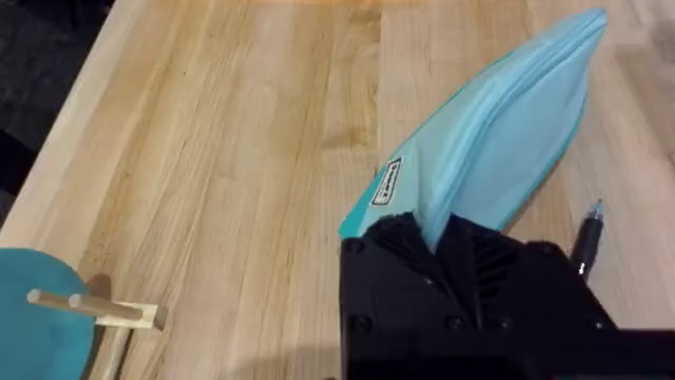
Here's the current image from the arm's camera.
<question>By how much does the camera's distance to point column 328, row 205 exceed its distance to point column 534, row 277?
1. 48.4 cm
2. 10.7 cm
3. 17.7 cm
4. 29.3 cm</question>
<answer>3</answer>
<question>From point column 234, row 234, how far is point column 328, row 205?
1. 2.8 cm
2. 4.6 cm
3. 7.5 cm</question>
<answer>3</answer>
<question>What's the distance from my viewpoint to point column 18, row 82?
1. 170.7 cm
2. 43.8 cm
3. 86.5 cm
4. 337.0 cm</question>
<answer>1</answer>
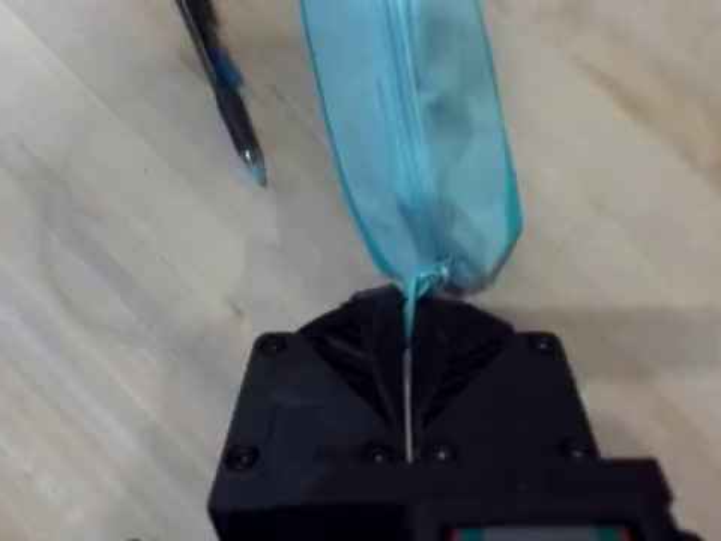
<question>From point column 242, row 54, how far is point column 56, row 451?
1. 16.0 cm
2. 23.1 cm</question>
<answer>2</answer>
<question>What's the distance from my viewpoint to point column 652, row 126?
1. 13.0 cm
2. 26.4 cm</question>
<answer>2</answer>
